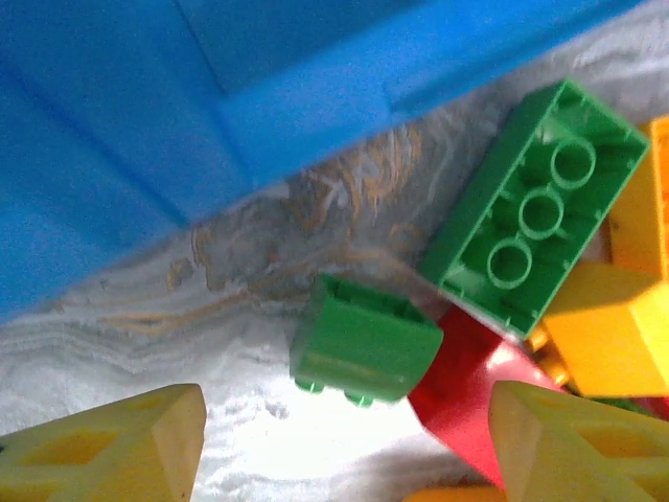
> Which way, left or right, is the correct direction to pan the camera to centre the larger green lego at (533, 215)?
Right
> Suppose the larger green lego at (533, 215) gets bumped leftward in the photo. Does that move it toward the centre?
Yes
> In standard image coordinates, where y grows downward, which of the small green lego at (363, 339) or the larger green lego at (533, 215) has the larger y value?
The small green lego
